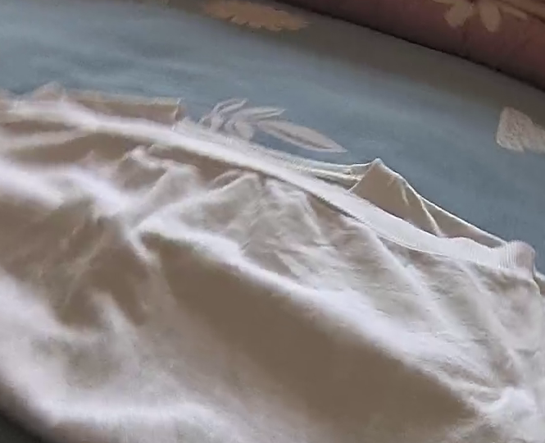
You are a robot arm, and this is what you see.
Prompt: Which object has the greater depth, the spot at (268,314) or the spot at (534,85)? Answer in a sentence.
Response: The spot at (534,85) is farther.

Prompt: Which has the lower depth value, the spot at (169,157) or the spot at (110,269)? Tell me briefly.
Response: The spot at (110,269), by the look of it.

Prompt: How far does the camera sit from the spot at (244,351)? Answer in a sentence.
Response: I'd estimate 24.6 cm.

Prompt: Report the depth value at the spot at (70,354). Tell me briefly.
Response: 23.2 cm from the camera.

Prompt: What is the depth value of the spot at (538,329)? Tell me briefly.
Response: 27.2 cm or so.

